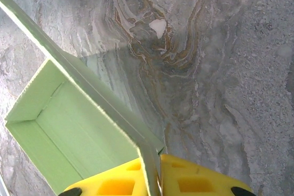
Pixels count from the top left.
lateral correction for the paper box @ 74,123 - Left
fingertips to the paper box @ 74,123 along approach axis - 13.3 centimetres
